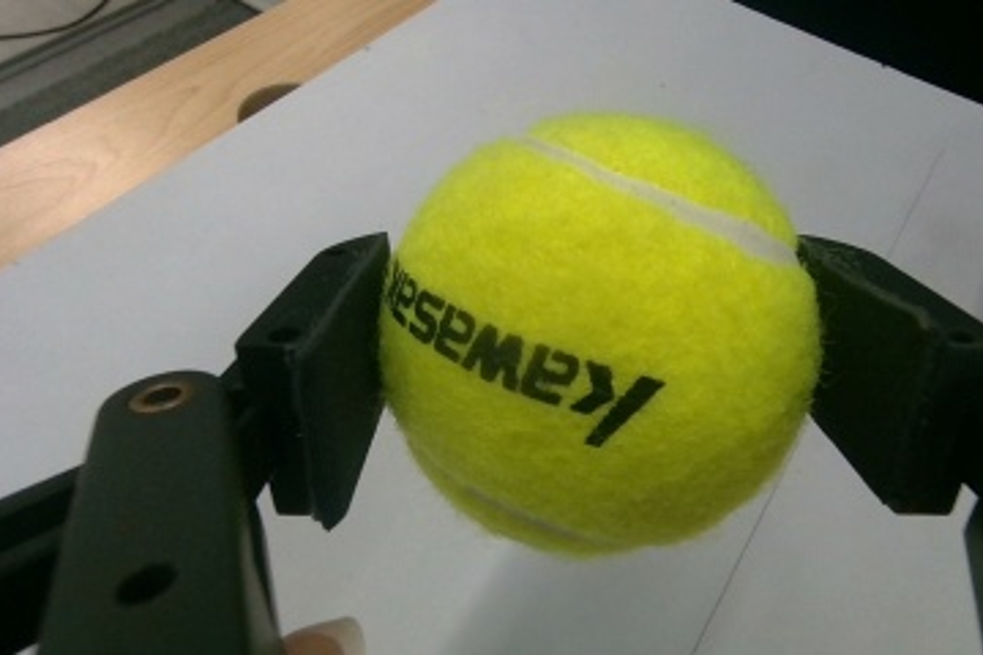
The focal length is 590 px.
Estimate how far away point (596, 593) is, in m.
0.191
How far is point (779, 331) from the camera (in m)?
0.085
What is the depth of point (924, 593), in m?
0.200
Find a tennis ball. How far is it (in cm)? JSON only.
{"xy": [602, 334], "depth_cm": 7.9}
